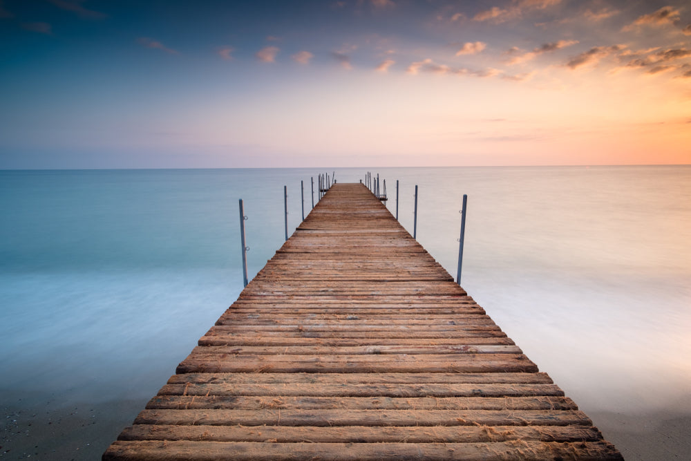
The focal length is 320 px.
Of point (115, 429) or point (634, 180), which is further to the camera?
point (634, 180)

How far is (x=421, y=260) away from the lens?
209 inches

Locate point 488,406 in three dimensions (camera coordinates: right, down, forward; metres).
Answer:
(0.90, 1.10, 2.02)

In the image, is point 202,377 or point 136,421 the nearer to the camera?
point 136,421

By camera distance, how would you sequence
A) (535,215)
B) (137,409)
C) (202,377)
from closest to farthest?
(202,377), (137,409), (535,215)

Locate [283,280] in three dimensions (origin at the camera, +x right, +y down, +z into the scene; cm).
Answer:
(-85, 69, 445)

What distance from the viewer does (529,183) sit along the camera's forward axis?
175 ft

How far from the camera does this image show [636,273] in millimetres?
11289

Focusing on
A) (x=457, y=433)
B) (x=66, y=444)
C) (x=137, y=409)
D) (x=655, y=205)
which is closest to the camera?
(x=457, y=433)

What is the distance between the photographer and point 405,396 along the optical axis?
2.12 meters

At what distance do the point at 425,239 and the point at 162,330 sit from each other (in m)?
12.8

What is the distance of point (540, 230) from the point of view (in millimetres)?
18281

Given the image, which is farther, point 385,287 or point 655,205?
point 655,205

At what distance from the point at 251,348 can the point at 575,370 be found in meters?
6.26

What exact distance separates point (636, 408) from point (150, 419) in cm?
645

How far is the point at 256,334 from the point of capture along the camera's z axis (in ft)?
9.59

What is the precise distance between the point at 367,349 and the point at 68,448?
4.23m

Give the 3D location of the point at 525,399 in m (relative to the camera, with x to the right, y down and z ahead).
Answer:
(1.16, 1.09, 2.08)

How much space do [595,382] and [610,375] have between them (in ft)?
1.38

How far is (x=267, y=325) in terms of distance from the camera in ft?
10.2

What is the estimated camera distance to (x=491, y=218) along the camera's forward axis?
71.8 feet

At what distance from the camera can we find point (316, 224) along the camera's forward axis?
8.61 meters

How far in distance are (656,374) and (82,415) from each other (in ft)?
30.9
